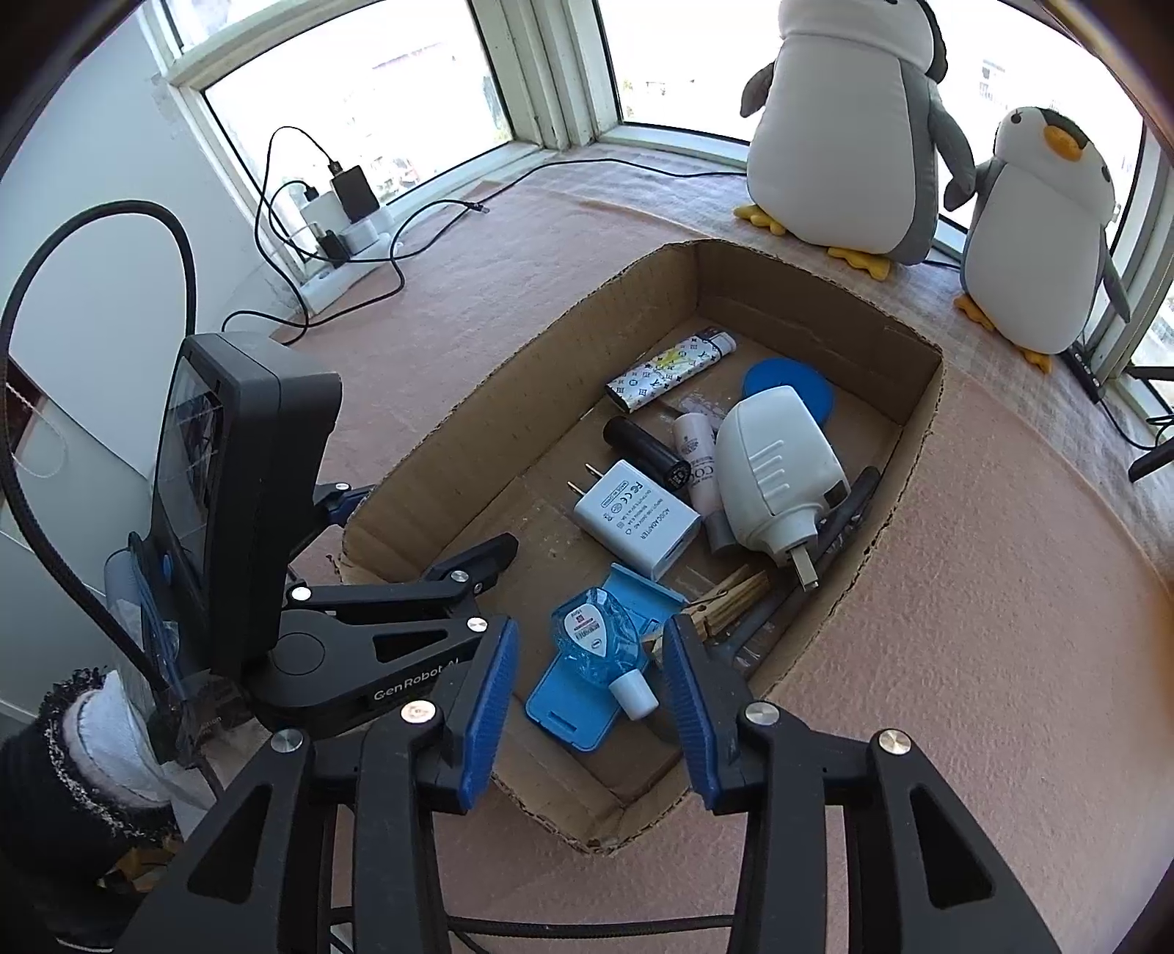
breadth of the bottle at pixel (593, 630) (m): 0.03
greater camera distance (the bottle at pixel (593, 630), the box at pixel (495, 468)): box
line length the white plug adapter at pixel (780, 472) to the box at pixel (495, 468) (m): 0.14
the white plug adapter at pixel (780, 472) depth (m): 0.16
